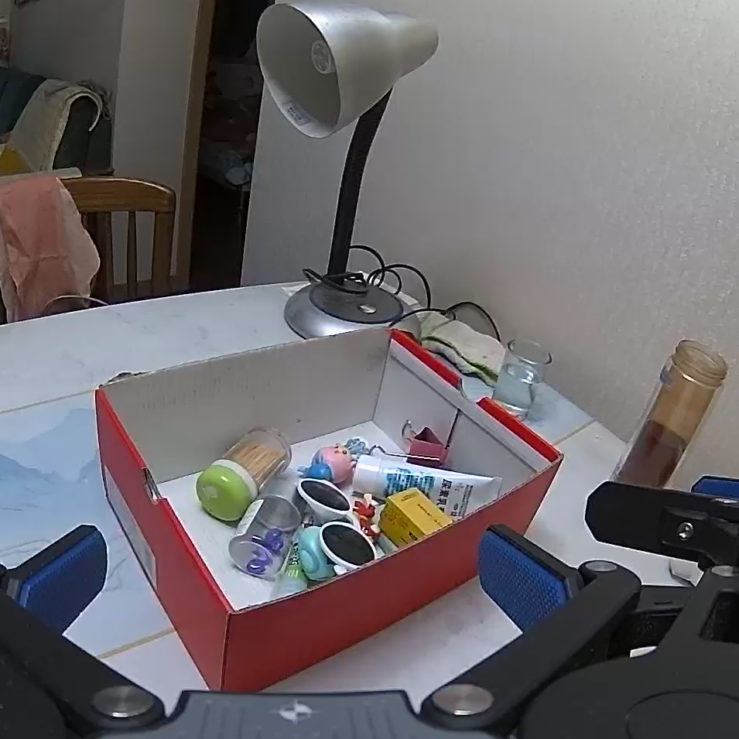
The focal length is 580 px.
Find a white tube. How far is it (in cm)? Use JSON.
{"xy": [456, 492], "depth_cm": 47.5}
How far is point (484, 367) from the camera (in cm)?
71.6
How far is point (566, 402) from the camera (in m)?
0.697
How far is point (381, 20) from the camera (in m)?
0.470
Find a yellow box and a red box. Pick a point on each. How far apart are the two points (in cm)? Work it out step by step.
Yellow box: at (408, 517), depth ≈ 42.3 cm
Red box: at (168, 422), depth ≈ 46.0 cm
Gap in the image plane ≈ 19.9 cm
Depth gap = 46.0 - 42.3 = 3.7 cm
Straight-line distance = sqrt(gap in the image plane^2 + depth gap^2) = sqrt(19.9^2 + 3.7^2) = 20.2 cm
